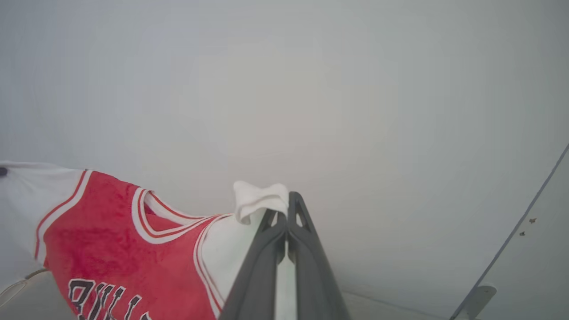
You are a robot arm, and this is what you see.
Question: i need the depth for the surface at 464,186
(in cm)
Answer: 37.0 centimetres

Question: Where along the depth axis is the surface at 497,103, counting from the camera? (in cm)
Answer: 30.5 centimetres

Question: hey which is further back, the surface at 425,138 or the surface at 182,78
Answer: the surface at 182,78

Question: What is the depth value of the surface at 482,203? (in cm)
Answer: 37.3 centimetres

